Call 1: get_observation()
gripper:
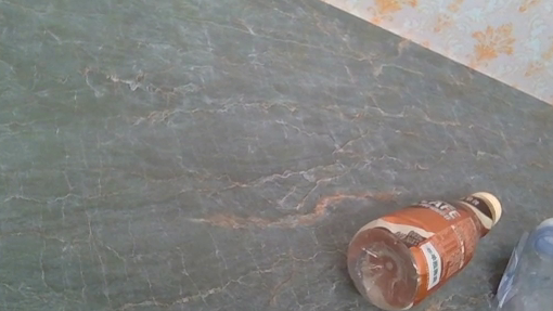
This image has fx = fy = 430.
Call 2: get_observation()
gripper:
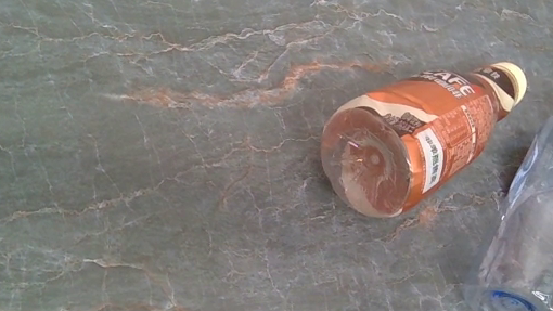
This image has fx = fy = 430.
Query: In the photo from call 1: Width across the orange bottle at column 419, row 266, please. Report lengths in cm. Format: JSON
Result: {"answer_cm": 5.4}
